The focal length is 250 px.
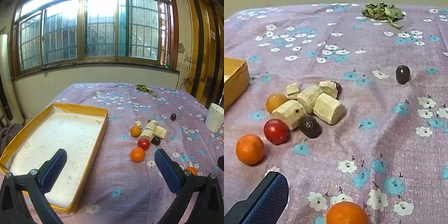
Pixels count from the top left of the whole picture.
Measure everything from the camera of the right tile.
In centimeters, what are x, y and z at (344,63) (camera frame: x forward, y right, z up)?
(43.3, 1.4, 8.5)

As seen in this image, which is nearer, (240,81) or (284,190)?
(284,190)

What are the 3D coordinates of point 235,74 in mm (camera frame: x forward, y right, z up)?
(374, -161, 56)

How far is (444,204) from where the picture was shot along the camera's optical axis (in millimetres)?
214

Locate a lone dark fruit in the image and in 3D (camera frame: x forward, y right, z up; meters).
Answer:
(403, 74), at (0.365, 0.099, 0.056)

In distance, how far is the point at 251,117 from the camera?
346 millimetres

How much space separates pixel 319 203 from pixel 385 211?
6.4 centimetres

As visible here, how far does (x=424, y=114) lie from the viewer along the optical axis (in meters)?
0.317

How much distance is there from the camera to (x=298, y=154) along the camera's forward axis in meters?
0.285

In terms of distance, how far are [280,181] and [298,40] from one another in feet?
1.555

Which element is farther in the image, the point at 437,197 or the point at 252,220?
the point at 437,197

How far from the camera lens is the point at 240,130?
32.7cm

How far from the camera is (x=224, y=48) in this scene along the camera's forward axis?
1.787 feet

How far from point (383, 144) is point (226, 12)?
1.552 metres

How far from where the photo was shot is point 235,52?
0.525m

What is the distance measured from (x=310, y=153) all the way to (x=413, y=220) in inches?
5.33

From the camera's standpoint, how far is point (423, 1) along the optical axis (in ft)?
3.989

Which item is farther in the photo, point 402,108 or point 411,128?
point 402,108
